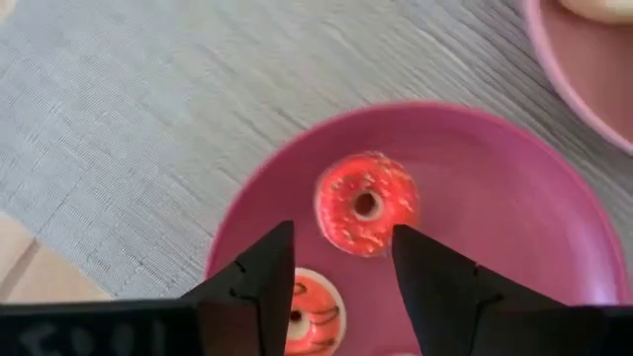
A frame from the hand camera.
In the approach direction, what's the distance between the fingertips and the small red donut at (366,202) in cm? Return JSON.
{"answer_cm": 5.6}
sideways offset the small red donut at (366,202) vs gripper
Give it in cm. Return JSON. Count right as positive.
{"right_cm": 1.4}
